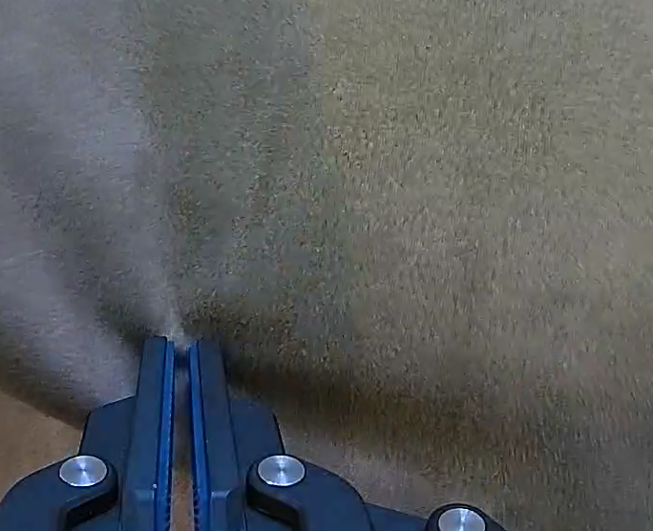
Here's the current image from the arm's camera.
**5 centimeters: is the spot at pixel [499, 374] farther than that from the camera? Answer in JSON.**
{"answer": true}

